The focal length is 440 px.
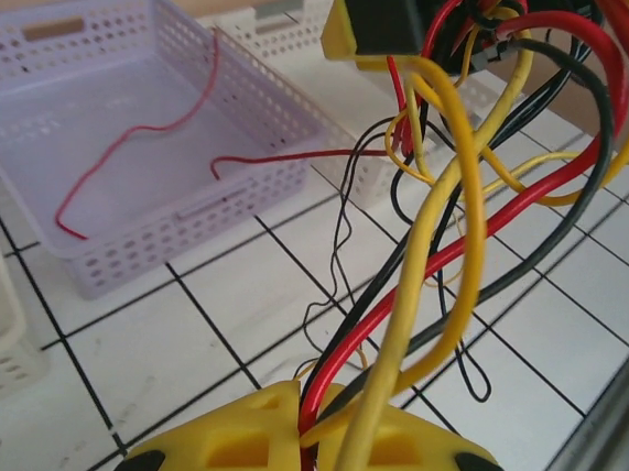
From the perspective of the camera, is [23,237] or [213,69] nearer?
[23,237]

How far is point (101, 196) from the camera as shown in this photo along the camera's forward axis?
0.414 m

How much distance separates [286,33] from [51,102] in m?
0.306

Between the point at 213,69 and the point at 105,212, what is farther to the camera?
the point at 213,69

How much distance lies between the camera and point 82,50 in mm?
495

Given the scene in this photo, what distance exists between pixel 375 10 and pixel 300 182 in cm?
23.0

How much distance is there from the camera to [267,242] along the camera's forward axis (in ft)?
1.363

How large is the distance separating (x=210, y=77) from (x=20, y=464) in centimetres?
41.9

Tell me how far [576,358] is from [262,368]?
0.280 m

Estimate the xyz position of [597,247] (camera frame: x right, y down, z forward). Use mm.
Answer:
(312, 13, 487)

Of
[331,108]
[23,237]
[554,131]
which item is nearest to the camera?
[23,237]

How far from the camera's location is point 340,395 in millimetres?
83

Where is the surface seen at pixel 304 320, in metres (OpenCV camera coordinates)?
(-0.009, 0.073, 0.369)

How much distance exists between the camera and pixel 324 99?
1.890 ft

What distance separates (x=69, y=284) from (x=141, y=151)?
0.562 feet

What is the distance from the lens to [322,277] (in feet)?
1.314

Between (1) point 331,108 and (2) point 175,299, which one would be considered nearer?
(2) point 175,299

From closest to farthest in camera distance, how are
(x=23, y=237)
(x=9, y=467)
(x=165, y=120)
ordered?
(x=9, y=467), (x=23, y=237), (x=165, y=120)

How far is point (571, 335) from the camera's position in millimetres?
406

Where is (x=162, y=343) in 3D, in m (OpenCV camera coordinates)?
(-0.119, 0.085, 0.336)

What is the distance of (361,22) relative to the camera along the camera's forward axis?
23.4cm

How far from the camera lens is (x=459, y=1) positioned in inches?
8.32

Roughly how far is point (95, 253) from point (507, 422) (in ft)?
1.108
